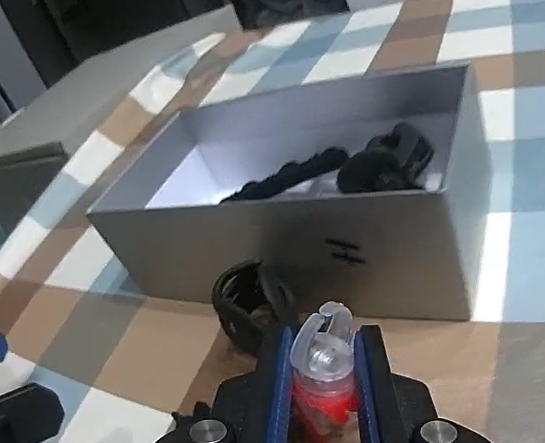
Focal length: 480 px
farther one between the spot at pixel (126, 219) and the spot at pixel (162, 143): The spot at pixel (162, 143).
open grey box pixel: (391, 250)
